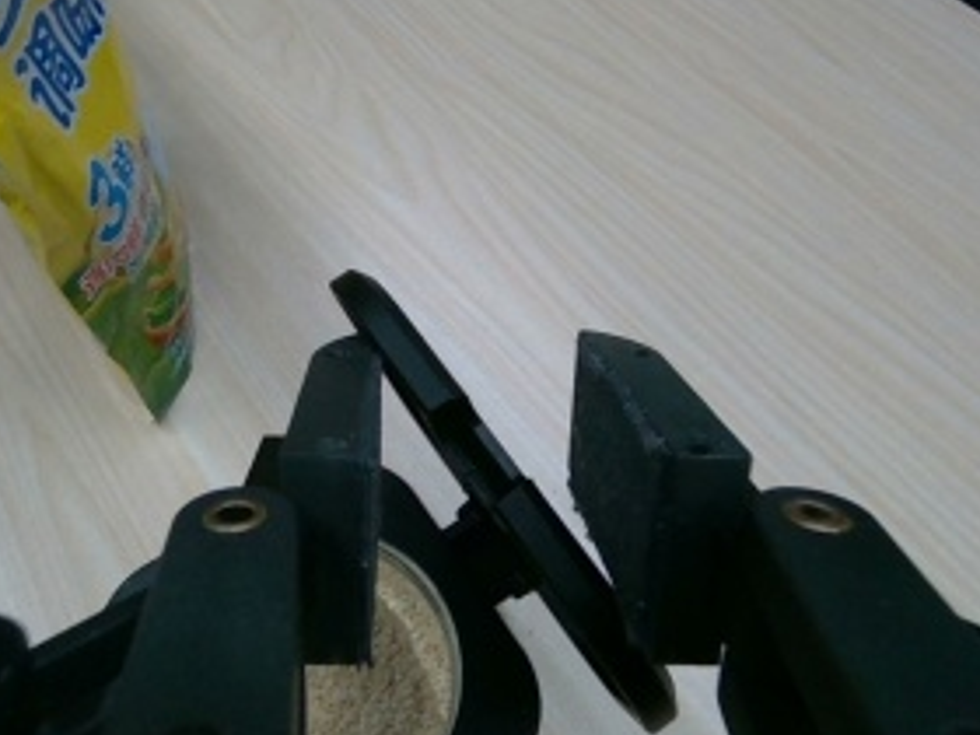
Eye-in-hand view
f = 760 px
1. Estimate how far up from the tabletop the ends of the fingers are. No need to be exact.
I'd estimate 0.15m.
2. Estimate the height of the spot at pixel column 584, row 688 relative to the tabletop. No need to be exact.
Its height is 0.00m.
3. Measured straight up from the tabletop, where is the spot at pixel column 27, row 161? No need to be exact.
It's 0.12m up.
